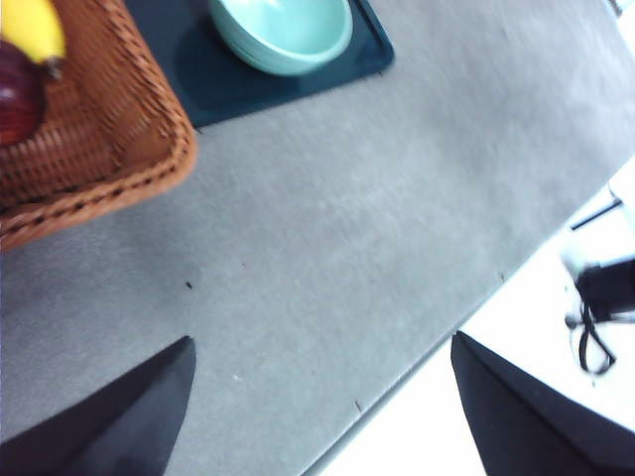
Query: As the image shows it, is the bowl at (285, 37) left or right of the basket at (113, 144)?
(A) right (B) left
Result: (A) right
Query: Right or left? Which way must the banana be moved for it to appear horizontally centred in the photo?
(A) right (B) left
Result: (A) right
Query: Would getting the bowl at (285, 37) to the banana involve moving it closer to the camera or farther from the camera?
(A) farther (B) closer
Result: (B) closer
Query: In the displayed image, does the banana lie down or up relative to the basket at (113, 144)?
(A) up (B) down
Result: (A) up
